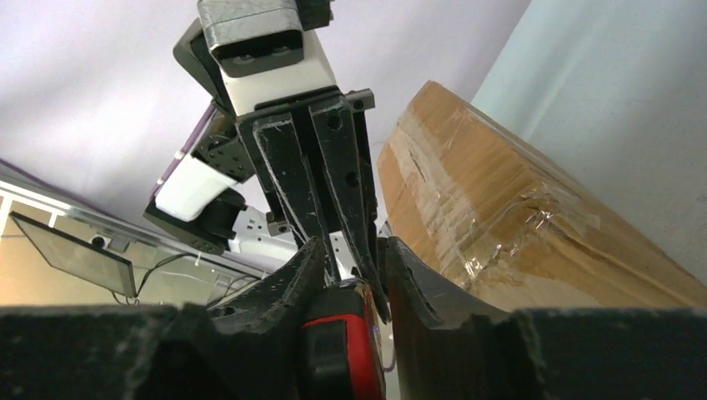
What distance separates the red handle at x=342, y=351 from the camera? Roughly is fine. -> Its depth is about 9 centimeters.
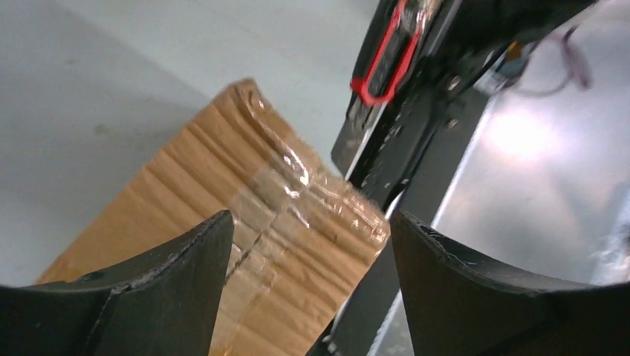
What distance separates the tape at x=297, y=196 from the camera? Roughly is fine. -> Its depth is about 18 centimeters.
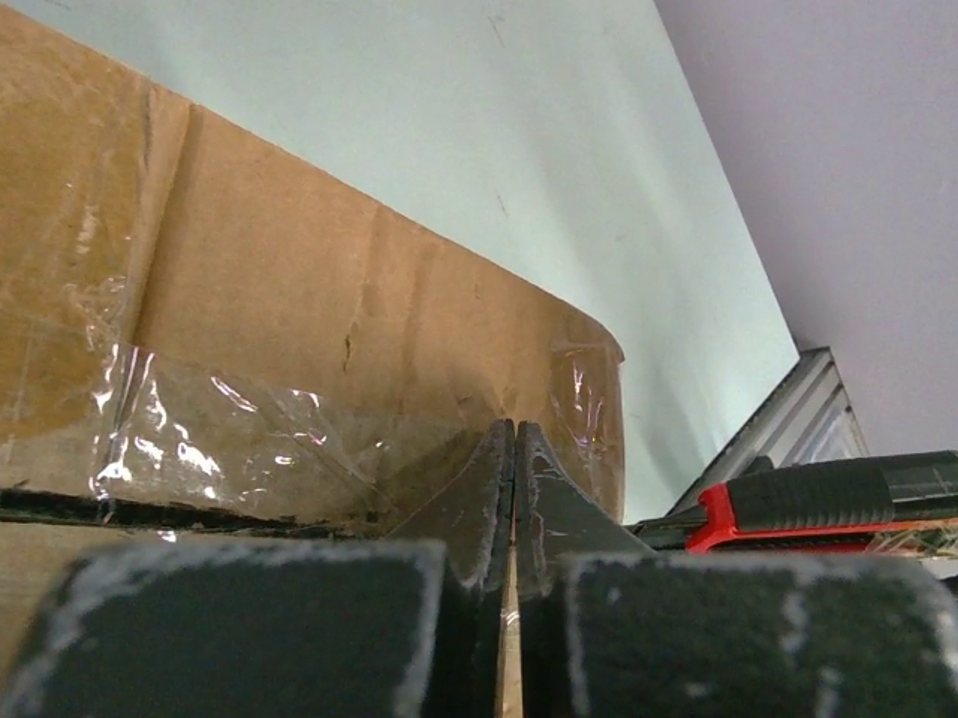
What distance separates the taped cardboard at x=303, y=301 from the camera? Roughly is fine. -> Its depth is about 12 centimeters.
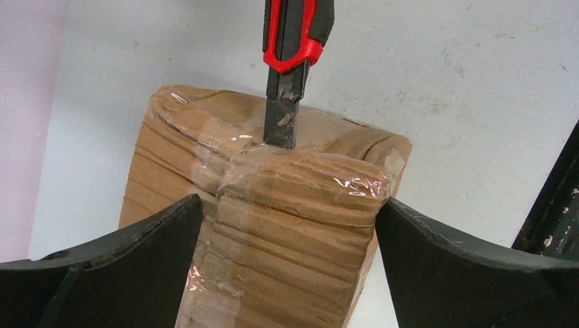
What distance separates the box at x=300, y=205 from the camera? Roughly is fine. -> Its depth is about 12 centimeters.
